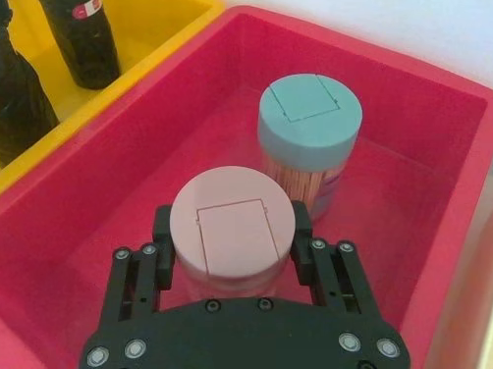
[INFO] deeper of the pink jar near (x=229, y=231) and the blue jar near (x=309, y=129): the blue jar
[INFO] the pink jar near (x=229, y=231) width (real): 4.6 cm
